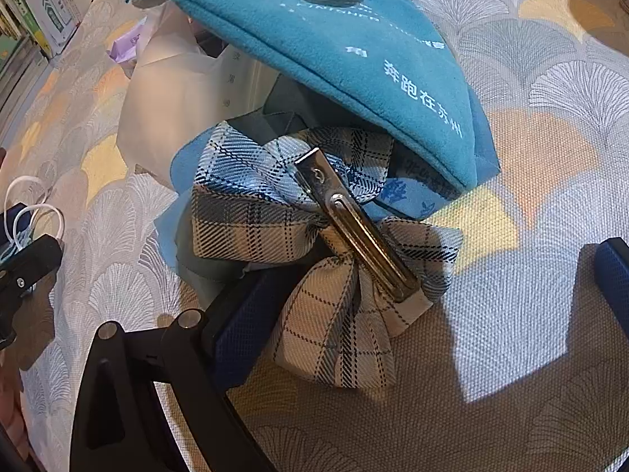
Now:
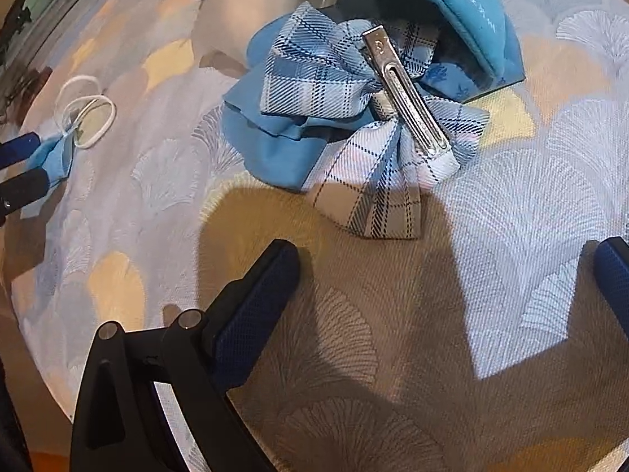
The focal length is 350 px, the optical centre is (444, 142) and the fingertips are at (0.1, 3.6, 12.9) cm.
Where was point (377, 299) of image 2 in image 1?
[370, 448]
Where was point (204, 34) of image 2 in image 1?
[127, 145]
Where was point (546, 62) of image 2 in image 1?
[522, 143]
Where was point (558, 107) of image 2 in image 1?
[543, 202]
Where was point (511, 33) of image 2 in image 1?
[478, 115]
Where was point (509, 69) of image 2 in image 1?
[481, 168]
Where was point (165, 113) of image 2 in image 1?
[108, 231]
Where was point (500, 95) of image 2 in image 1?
[474, 197]
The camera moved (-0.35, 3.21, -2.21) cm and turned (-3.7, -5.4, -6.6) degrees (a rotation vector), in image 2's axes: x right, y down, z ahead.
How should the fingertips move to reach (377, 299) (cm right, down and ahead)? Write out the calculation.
In image 1: (370, 448)
Lens distortion: too large to triangulate
Depth by eye ≈ 10.0 cm
Right of the camera ≈ -2.1 cm
Down from the camera ≈ 4.9 cm
From the fingertips = (right, down, depth) - fingertips = (-2.1, 4.9, 10.0) - (0.1, 3.6, 12.9) = (-2.2, 1.3, -2.9) cm
Between the fingers? maybe
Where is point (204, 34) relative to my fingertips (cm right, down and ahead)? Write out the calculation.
In image 1: (127, 145)
Lens distortion: too large to triangulate
Depth by eye ≈ 13.5 cm
Right of the camera ≈ -11.7 cm
Down from the camera ≈ -5.3 cm
From the fingertips = (right, down, depth) - fingertips = (-11.7, -5.3, 13.5) - (0.1, 3.6, 12.9) = (-11.8, -8.9, 0.6) cm
Between the fingers? no
